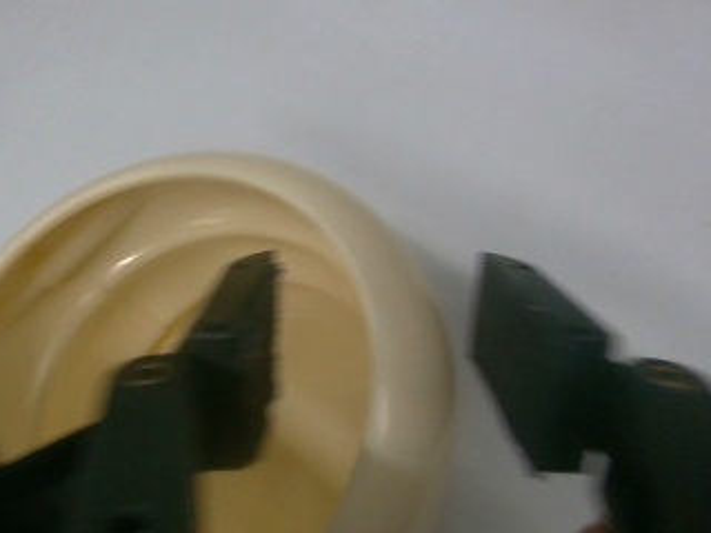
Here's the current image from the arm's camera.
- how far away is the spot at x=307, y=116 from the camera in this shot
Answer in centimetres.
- Roughly 22.7 cm
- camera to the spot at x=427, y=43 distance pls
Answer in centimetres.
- Roughly 23.7 cm
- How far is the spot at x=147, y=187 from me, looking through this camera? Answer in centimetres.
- Roughly 10.5 cm
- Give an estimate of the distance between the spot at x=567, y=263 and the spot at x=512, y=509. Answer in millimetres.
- Roughly 88 mm
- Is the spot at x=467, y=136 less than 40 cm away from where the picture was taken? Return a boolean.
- True
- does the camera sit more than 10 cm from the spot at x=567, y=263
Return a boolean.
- True
